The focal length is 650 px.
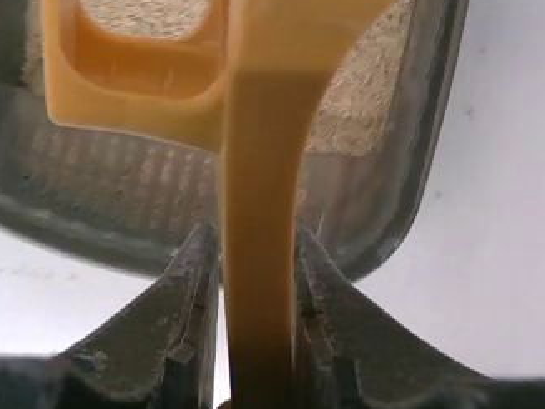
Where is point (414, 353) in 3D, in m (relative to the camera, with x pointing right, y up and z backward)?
(0.018, -0.019, -0.085)

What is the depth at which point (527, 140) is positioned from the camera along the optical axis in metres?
0.391

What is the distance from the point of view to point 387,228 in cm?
31.7

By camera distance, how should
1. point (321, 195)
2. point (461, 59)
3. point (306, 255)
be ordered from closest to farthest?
1. point (306, 255)
2. point (321, 195)
3. point (461, 59)

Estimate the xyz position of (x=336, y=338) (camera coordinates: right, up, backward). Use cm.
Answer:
(0.9, -1.8, -9.0)

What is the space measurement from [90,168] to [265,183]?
0.262 metres

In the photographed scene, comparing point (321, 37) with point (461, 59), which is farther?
point (461, 59)

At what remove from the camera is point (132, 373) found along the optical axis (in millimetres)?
75

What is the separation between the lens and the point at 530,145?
39.0cm

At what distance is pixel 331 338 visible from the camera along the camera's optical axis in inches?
3.52

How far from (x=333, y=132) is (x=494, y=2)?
0.132 m

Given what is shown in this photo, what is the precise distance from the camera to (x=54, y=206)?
1.081 ft

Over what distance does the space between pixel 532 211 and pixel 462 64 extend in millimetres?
98

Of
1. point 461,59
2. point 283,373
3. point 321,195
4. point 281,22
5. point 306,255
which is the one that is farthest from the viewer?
point 461,59

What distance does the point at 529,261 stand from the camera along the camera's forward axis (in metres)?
0.391

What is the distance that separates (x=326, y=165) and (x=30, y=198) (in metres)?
0.152

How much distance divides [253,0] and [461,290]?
1.151 ft

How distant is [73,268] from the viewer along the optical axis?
40.2cm

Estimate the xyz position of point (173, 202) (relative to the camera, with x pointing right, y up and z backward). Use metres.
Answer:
(-0.050, 0.002, -0.327)

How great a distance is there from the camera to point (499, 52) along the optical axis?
391mm

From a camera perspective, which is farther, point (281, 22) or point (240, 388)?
point (240, 388)

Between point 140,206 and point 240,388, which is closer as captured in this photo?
point 240,388

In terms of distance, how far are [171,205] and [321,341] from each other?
0.246 metres
